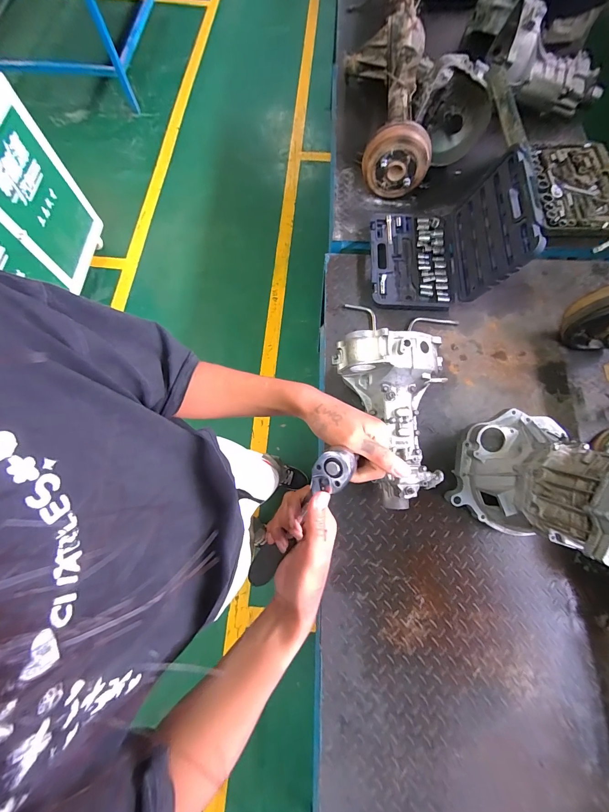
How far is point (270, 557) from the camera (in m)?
0.371
